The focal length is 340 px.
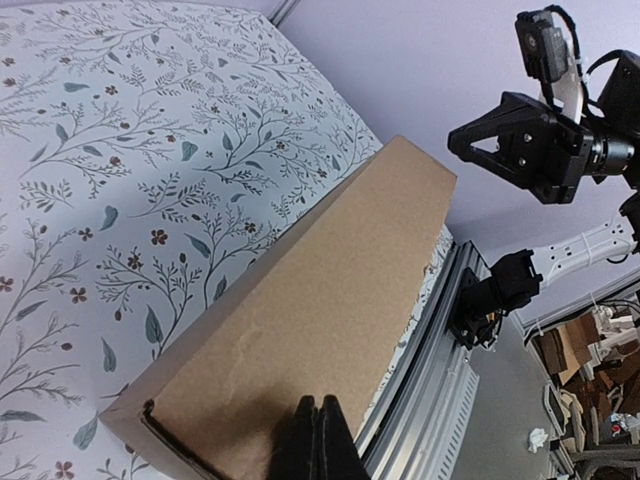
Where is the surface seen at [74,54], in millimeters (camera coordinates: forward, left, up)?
(311, 303, 225)

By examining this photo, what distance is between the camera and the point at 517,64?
54.2 centimetres

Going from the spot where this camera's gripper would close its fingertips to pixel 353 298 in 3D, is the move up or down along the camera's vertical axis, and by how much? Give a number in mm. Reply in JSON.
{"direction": "up", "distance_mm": 28}

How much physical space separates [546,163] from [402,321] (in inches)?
7.66

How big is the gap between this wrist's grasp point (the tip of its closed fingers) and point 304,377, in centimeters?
1.3

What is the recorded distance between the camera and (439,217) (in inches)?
8.27

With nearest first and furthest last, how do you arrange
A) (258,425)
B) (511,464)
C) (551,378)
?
1. (258,425)
2. (511,464)
3. (551,378)

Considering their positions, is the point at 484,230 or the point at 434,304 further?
the point at 484,230

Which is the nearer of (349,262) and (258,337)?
(258,337)

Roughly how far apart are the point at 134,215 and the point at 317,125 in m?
0.373

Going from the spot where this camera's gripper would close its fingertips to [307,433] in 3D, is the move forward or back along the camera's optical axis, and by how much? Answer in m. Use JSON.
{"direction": "back", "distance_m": 0.021}

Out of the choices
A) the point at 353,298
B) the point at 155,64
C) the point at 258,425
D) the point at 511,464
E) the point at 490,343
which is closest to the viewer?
the point at 258,425

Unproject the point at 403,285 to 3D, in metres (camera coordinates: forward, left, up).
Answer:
(0.153, -0.040, -0.023)

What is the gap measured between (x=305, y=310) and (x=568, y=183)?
231mm

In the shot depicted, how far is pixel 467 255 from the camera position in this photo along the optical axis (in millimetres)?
703

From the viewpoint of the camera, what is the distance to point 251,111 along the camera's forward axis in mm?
472

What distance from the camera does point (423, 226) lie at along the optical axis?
0.634 feet

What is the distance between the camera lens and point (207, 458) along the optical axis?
2.88 inches

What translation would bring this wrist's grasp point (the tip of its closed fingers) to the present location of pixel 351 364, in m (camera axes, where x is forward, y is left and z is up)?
(0.022, -0.012, 0.007)

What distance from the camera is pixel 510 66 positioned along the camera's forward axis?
55.2 cm

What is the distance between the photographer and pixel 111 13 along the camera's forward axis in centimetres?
38.5

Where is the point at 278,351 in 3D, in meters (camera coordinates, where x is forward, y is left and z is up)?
(0.103, 0.012, -0.037)

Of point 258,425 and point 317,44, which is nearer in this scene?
point 258,425

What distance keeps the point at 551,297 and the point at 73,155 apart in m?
0.945

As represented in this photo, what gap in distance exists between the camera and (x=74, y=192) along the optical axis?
251 mm

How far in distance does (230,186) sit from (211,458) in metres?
0.331

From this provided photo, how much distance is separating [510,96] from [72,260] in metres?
0.393
